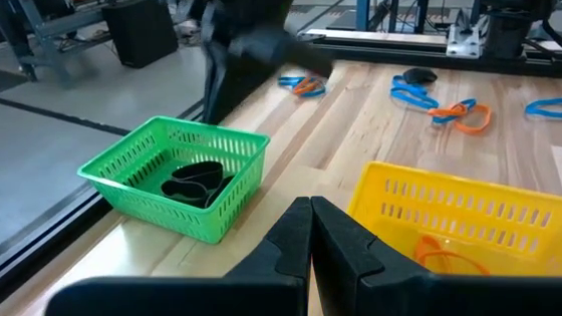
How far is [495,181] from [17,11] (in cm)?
392.7

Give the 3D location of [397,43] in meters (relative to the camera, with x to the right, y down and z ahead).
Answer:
(0.229, -0.225, 0.633)

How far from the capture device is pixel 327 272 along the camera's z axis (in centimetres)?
8.0

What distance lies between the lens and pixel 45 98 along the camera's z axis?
2.82m

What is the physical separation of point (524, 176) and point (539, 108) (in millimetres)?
160

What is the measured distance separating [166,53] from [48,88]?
3.869ft

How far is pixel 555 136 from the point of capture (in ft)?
1.22

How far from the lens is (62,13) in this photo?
9.696 ft

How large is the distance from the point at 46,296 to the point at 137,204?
0.10 m

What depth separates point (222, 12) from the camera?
0.26 meters

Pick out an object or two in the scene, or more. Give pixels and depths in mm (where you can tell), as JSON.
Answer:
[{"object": "yellow basket", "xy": [472, 214], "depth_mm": 253}, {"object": "orange band", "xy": [447, 259]}]

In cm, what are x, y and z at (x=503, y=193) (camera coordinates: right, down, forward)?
(16.3, 2.6, 23.5)

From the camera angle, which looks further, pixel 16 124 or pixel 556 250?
pixel 16 124

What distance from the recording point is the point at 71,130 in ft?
7.61

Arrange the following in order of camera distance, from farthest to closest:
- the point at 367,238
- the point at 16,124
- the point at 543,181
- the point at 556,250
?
the point at 16,124 → the point at 543,181 → the point at 556,250 → the point at 367,238

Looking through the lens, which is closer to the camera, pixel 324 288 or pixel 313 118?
pixel 324 288

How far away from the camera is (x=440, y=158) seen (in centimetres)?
36.1

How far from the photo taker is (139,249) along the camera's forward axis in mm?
292
